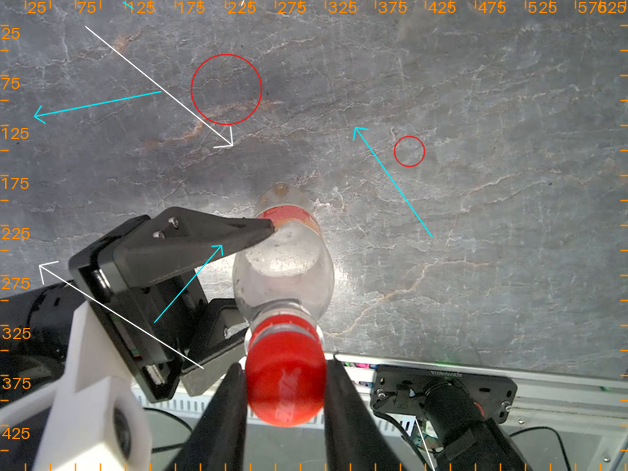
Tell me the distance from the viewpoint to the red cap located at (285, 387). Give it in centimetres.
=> The red cap located at (285, 387) has a depth from the camera of 8.5cm.
